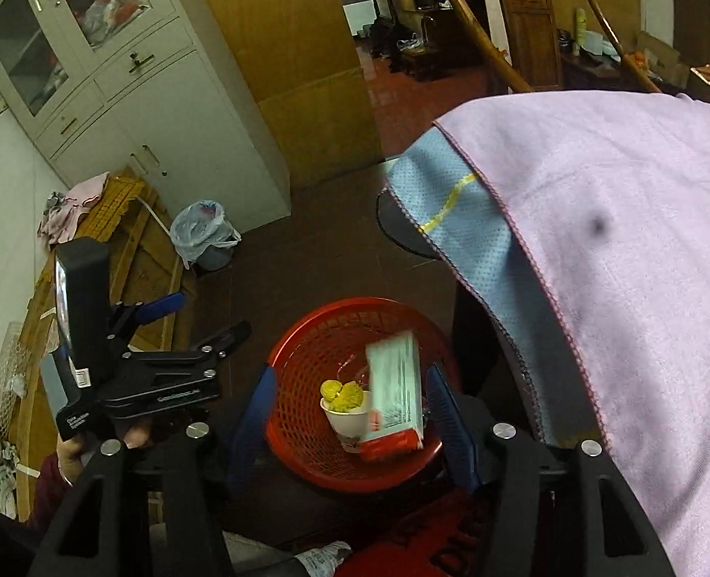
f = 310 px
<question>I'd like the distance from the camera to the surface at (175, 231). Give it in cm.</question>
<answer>The surface at (175, 231) is at a depth of 117.8cm.</answer>
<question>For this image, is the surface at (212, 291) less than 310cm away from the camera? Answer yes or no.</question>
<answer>Yes</answer>
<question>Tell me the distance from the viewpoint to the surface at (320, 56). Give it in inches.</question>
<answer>The depth of the surface at (320, 56) is 45.2in.</answer>
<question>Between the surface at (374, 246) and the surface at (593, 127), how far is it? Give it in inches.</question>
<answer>The Euclidean distance from the surface at (593, 127) to the surface at (374, 246) measures 41.1in.</answer>
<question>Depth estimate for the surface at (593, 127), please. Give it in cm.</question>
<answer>In this image, the depth of the surface at (593, 127) is roughly 14.8cm.</answer>
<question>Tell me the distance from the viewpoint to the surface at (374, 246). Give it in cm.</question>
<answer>The surface at (374, 246) appears at a camera distance of 118.6cm.</answer>
